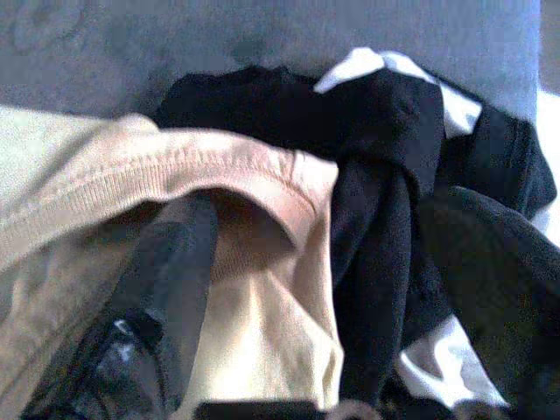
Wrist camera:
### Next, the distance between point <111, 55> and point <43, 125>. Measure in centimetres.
That's roughly 18.9 centimetres.

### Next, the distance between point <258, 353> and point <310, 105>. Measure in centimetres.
That's roughly 13.4 centimetres.

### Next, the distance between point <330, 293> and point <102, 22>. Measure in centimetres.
That's roughly 29.6 centimetres.

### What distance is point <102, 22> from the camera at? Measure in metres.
About 0.284 metres from the camera.

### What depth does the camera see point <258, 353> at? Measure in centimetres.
The depth is 10.2 centimetres.

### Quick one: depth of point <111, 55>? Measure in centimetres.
Approximately 27.3 centimetres.

